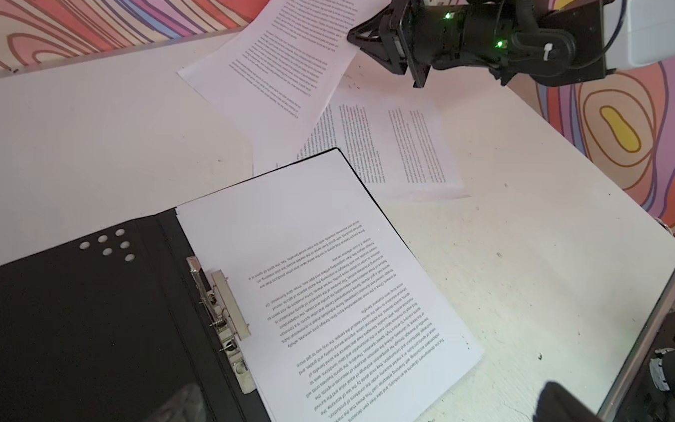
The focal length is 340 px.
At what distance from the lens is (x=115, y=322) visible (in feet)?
1.051

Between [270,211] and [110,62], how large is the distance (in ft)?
1.028

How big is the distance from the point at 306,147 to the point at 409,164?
5.93 inches

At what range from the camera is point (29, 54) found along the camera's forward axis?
0.483 metres

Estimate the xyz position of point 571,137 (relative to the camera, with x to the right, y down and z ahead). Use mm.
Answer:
(477, -140, 643)

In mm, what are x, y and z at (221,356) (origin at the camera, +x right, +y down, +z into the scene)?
(-105, 126, 319)

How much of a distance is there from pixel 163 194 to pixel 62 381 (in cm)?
18.4

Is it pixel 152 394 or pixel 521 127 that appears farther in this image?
pixel 521 127

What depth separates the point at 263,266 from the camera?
1.213ft

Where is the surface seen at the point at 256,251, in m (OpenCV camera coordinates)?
(-0.086, 0.042, 0.378)

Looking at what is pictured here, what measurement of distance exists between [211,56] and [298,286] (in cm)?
37.8

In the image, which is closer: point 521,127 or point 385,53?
point 385,53

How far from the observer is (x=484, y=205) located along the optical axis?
472 millimetres

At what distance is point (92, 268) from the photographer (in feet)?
1.125

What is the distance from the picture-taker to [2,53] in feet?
1.535

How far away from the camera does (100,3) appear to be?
1.605ft

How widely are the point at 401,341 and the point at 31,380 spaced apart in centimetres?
31.8

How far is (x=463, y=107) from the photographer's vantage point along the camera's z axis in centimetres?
58.7

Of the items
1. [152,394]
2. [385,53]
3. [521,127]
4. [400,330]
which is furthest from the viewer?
[521,127]

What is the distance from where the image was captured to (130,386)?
0.296 metres

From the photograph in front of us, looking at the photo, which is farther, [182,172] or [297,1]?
[297,1]

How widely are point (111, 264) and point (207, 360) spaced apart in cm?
13.1

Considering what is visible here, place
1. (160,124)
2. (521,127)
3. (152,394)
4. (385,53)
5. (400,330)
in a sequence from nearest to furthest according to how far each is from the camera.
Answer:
(152,394) < (400,330) < (385,53) < (160,124) < (521,127)
